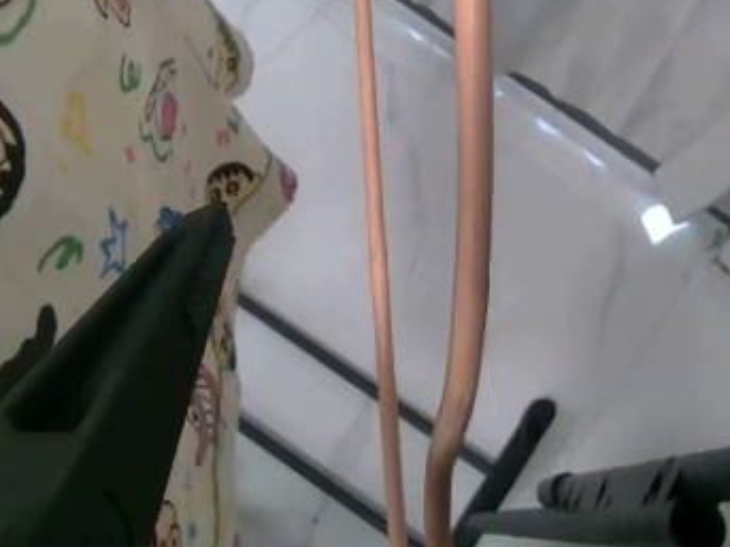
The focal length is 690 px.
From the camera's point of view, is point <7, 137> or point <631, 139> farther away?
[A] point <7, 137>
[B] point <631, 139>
[B]

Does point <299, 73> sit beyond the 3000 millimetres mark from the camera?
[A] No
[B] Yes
[A]

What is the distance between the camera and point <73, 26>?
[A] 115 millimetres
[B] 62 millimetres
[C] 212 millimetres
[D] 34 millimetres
[C]

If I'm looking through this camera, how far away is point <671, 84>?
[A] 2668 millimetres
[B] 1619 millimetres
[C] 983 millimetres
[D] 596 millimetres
[C]

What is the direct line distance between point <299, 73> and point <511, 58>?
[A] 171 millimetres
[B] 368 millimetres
[B]

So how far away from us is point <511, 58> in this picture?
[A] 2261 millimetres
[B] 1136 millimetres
[B]

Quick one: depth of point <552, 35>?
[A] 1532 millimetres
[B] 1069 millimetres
[B]

